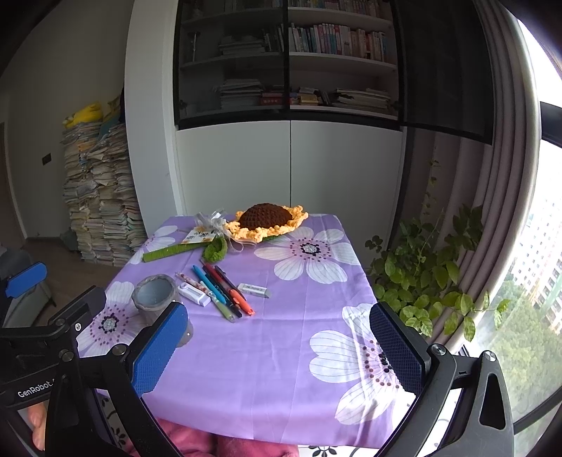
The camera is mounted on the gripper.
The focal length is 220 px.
distance from camera to the paper sleeve seen at (254,289) in inches? No need to be exact. approx. 16in
Which has the larger distance to the camera, the point at (210,133) or the white correction-tape dispenser seen at (193,294)? the point at (210,133)
I need to know which of the point at (116,283) and the point at (242,181) is farther from the camera. the point at (242,181)
